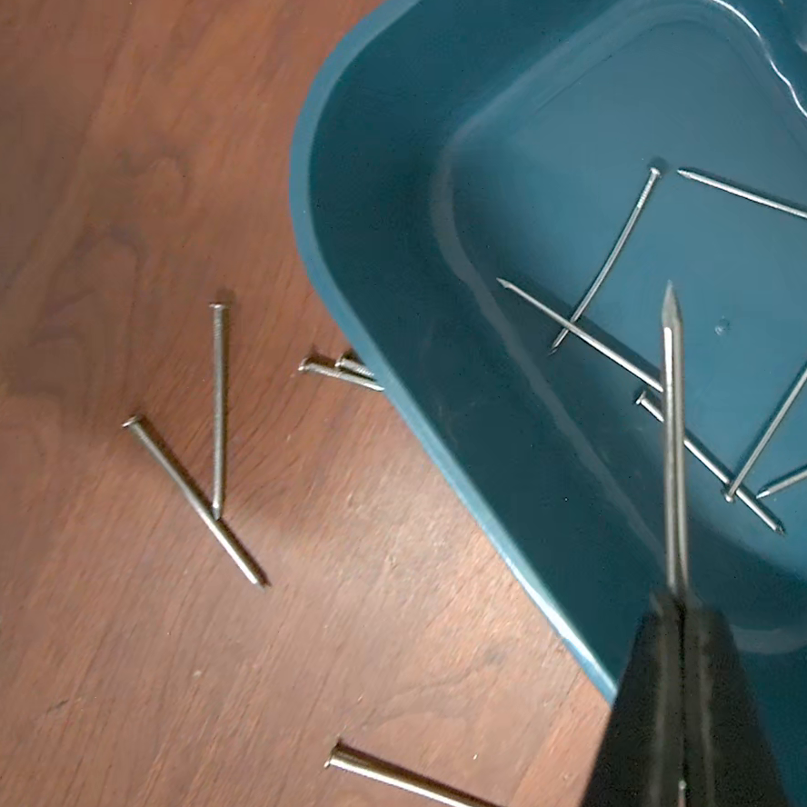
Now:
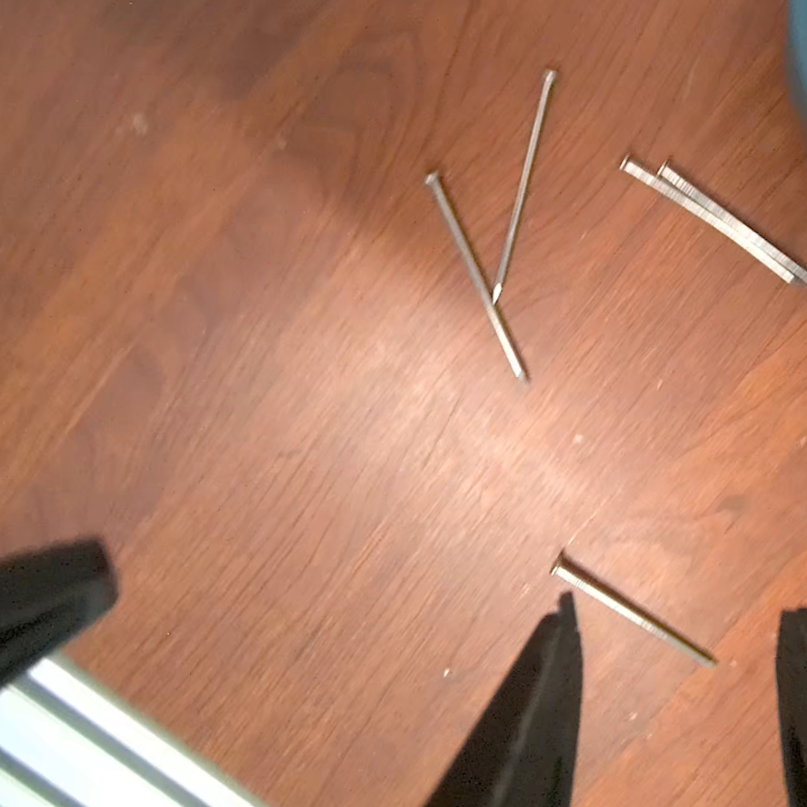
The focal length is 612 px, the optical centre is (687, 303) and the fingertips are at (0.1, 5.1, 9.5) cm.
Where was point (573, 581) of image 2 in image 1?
[354, 768]
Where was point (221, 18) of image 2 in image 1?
out of view
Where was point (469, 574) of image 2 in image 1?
[254, 783]
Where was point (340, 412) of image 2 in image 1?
[98, 655]
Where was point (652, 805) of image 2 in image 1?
out of view
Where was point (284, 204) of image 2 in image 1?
[7, 475]
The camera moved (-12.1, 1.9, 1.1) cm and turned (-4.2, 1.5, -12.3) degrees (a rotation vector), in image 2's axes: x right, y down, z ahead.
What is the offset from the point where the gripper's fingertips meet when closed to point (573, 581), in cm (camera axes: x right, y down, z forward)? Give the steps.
Match in image 1: (354, 768)
Lens distortion: small
Corrected for the turn = (354, 768) rotated by (4.2, -1.5, 12.3) degrees = (265, 629)
Disparity in x = 265 − 573 = -308 px
Pixels from centre = 265 − 687 = -422 px
Depth = (focal length × move right − pixels from centre × move ahead) ÷ disparity = (612 × (-12.1) − (-422) × 1.1) ÷ (-308) = (-7405.2 − (-464.2)) ÷ (-308) = -6941 ÷ (-308) = 22.5 cm
Right of the camera ≈ -4.2 cm
Down from the camera ≈ 9.6 cm
From the fingertips = (right, down, depth) − fingertips = (-4.2, 9.6, 22.5) − (0.1, 5.1, 9.5) = (-4.3, 4.5, 13.0) cm
If I closed now, would that point be between the fingertips? no
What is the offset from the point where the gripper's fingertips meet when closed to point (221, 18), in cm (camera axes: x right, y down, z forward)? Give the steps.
Match in image 1: out of view, so can't triangulate
Depth ≈ 19.4 cm
Right of the camera ≈ -14.8 cm
Down from the camera ≈ -8.4 cm
From the fingertips = (right, down, depth) − fingertips = (-14.8, -8.4, 19.4) − (0.1, 5.1, 9.5) = (-14.9, -13.5, 9.9) cm
If I closed now, would that point be between the fingertips? no
